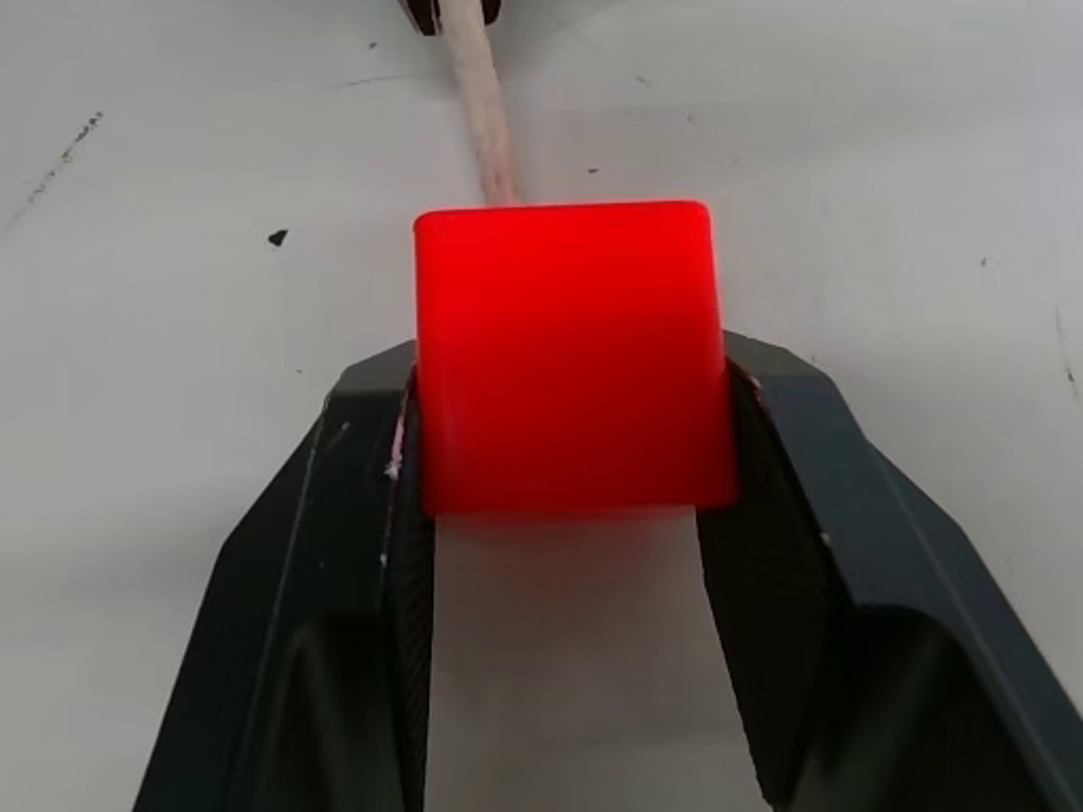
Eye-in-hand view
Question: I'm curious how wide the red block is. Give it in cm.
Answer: 2.9 centimeters.

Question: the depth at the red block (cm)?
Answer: 7.7 centimeters.

